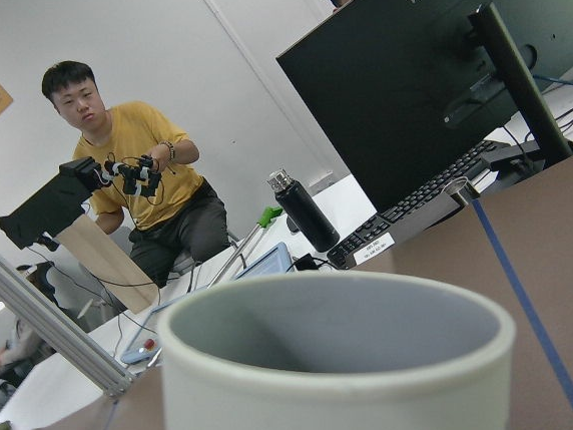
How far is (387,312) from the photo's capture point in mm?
156

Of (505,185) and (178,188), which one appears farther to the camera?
(178,188)

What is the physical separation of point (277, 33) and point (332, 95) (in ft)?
6.333

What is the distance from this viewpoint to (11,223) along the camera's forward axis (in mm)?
1545

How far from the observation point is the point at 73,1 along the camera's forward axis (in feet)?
8.006

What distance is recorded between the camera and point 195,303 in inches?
5.76

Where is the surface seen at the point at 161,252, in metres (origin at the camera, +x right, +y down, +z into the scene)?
(-0.548, 0.163, 2.029)

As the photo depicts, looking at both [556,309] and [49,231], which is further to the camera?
[49,231]

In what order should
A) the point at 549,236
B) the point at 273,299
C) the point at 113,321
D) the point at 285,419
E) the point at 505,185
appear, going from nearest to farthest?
the point at 285,419, the point at 273,299, the point at 549,236, the point at 505,185, the point at 113,321

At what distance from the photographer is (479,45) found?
726mm

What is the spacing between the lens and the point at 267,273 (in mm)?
1171

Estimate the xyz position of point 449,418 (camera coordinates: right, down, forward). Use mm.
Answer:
(34, 42, 96)

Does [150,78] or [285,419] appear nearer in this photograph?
[285,419]

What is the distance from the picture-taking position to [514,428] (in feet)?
1.329

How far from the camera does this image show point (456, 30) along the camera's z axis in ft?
2.384

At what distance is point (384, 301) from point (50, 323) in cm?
91.0

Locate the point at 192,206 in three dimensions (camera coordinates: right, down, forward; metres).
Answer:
(-0.404, -0.034, 1.995)

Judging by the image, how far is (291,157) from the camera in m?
2.771

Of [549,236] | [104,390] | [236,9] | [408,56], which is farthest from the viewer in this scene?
[236,9]

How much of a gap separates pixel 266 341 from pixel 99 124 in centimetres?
196.8

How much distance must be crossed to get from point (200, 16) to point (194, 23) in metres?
0.049

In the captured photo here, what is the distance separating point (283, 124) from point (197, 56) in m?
0.602

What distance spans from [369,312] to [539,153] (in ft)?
2.552
